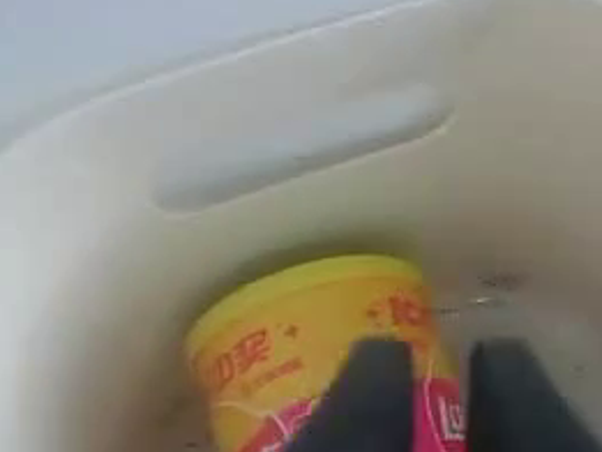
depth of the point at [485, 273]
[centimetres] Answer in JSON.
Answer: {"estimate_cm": 35.2}
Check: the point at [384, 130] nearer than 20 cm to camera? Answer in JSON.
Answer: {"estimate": false}
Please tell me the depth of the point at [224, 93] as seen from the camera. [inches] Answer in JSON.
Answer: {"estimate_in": 9.8}
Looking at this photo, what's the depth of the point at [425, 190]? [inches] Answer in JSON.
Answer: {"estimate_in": 12.1}
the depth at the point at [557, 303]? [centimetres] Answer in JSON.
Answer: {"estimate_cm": 35.0}
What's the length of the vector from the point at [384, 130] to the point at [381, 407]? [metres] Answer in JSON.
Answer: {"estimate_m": 0.187}
